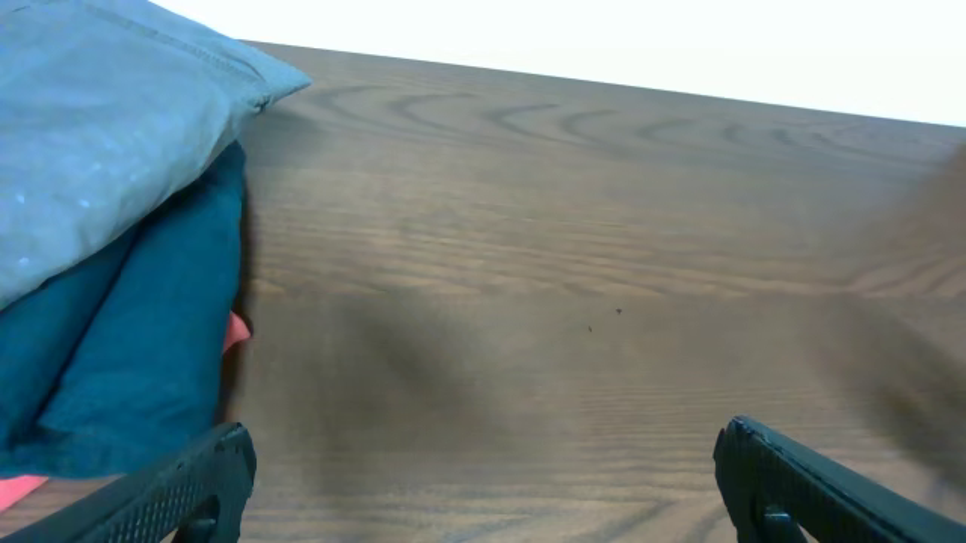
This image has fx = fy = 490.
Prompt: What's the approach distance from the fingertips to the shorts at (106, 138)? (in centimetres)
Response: 21 centimetres

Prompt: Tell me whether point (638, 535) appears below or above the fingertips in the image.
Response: below

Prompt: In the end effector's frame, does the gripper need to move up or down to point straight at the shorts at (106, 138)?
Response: up

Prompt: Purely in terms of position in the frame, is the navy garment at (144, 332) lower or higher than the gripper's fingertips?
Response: higher

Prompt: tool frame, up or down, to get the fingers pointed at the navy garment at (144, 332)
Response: down

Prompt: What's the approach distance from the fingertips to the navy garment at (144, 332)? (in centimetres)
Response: 17 centimetres

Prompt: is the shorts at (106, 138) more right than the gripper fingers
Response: no

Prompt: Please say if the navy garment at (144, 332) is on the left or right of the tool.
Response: left

